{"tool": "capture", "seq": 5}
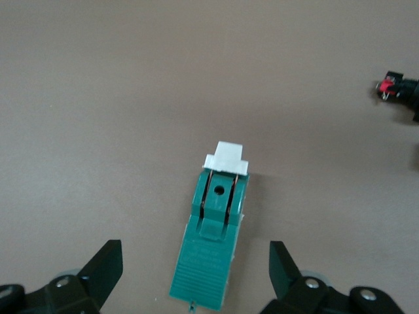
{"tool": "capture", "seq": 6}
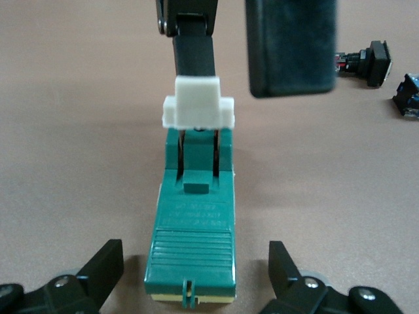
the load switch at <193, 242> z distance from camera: 12.8cm
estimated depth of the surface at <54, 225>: 16.5cm
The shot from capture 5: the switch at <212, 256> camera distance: 20.7cm
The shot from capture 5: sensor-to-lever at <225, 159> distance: 22.0cm
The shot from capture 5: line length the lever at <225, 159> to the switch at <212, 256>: 8.1cm
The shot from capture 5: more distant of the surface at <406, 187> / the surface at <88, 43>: the surface at <88, 43>
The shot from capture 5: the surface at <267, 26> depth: 34.6cm
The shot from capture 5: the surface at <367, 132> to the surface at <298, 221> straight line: 12.8cm
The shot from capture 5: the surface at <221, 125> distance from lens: 28.8cm
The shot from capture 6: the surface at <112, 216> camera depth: 16.9cm
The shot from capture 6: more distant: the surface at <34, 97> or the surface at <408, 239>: the surface at <34, 97>
